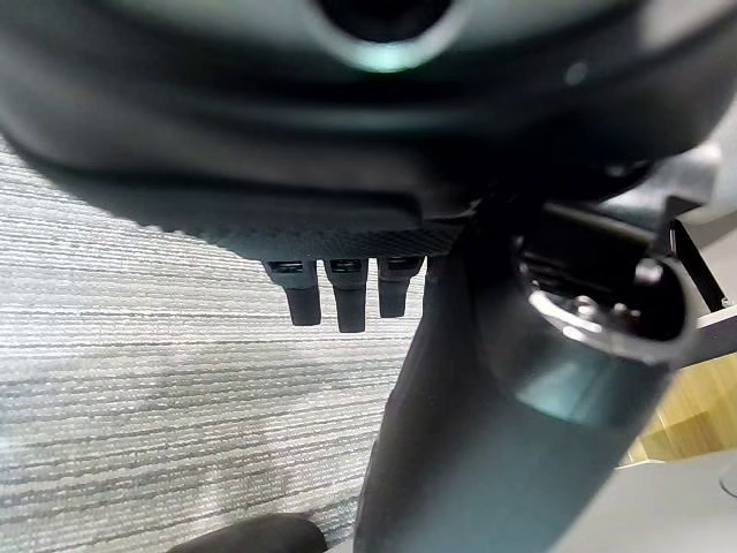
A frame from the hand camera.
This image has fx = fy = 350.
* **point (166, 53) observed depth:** 42 millimeters
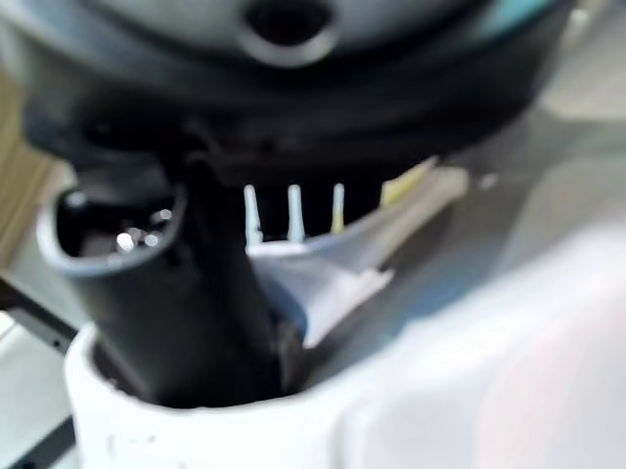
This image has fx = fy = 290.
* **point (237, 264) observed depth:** 67 millimeters
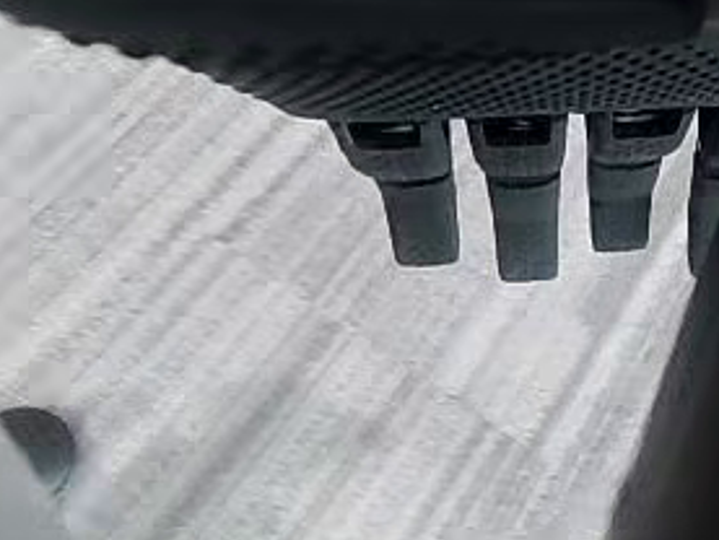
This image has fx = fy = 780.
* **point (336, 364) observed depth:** 591 millimeters
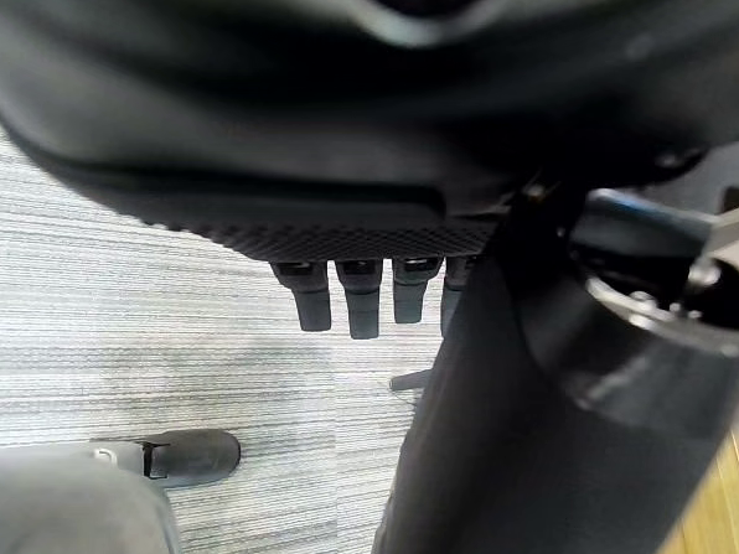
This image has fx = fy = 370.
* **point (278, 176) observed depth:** 63 millimeters
